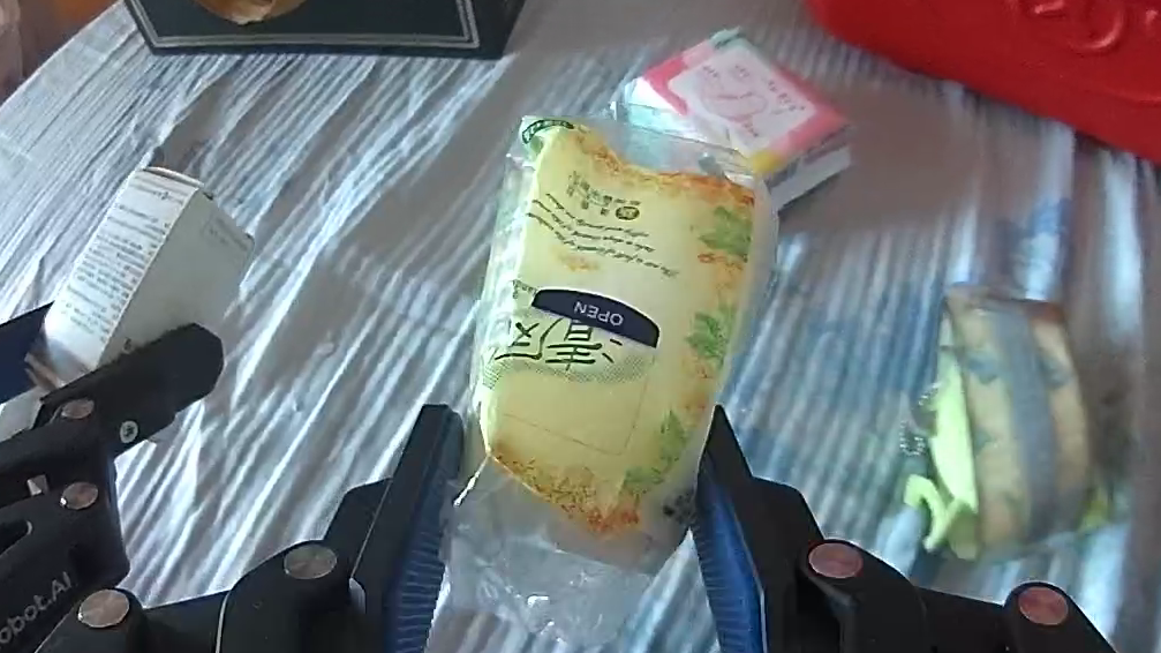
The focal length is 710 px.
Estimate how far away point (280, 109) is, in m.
0.398
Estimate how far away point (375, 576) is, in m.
0.080
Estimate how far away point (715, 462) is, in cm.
10.1
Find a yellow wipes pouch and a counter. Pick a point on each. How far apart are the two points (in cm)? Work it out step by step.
Yellow wipes pouch: at (615, 312), depth: about 10.7 cm
Counter: at (381, 189), depth: about 34.9 cm
Difference across the image: about 10.8 cm
Depth difference = 34.9 - 10.7 = 24.2 cm
Straight-line distance = sqrt(difference across the image^2 + depth difference^2) = sqrt(10.8^2 + 24.2^2) = 26.5 cm
